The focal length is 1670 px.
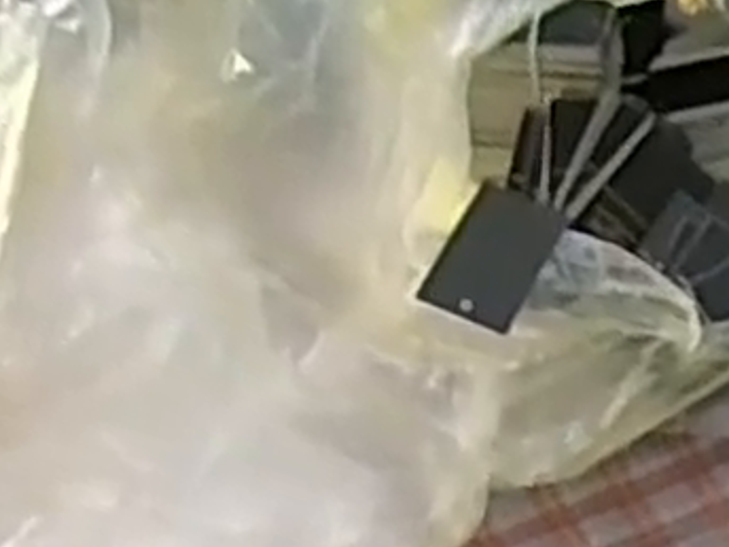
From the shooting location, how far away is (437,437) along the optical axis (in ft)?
1.492

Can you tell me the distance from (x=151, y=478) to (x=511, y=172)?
8.12 inches

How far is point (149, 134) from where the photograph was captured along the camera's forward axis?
45.1cm

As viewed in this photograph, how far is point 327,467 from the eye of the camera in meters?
0.431

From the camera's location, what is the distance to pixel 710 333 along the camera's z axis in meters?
0.510

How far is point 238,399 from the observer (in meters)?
0.416

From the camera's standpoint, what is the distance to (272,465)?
422mm

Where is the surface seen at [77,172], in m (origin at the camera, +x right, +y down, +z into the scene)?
(-0.069, -0.024, 0.427)

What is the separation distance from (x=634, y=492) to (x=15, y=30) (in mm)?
242

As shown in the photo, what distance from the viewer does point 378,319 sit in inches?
20.43

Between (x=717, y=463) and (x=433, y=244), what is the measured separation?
0.116 m

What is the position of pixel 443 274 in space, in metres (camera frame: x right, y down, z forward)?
(0.025, 0.000, 0.535)

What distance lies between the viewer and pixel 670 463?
531mm

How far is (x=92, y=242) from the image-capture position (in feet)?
1.410

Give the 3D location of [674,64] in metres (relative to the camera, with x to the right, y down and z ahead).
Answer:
(0.111, -0.075, 0.599)
